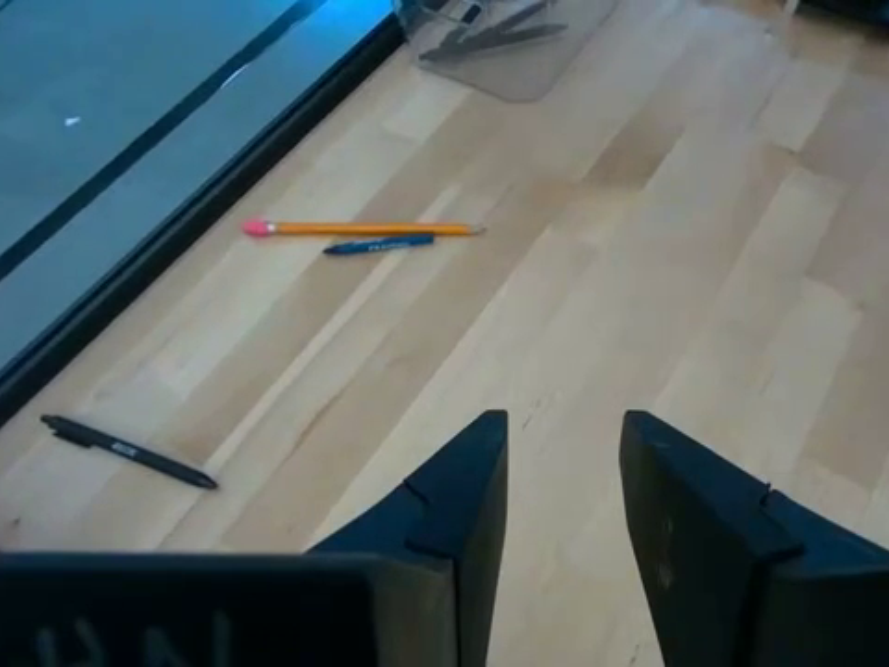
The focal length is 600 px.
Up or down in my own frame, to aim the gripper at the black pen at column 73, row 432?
Down.
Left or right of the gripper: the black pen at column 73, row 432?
Left!
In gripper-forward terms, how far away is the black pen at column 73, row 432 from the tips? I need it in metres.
Roughly 0.271 metres.
